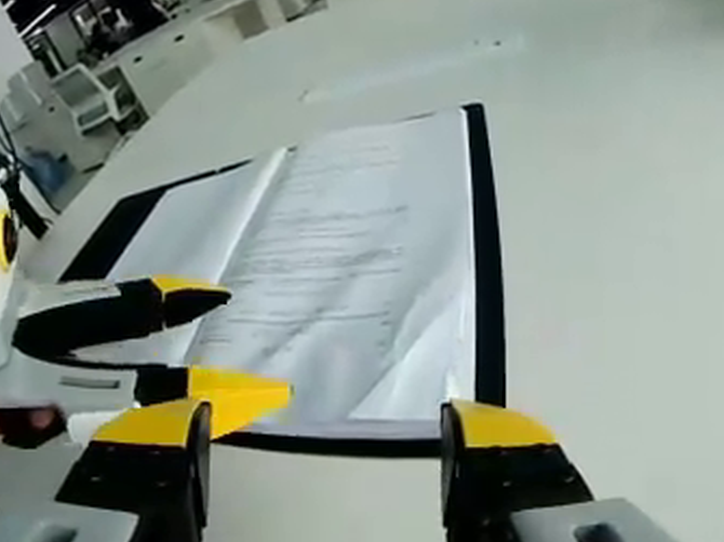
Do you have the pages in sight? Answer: Yes.
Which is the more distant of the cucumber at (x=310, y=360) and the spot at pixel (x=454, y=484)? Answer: No cucumber in this image.
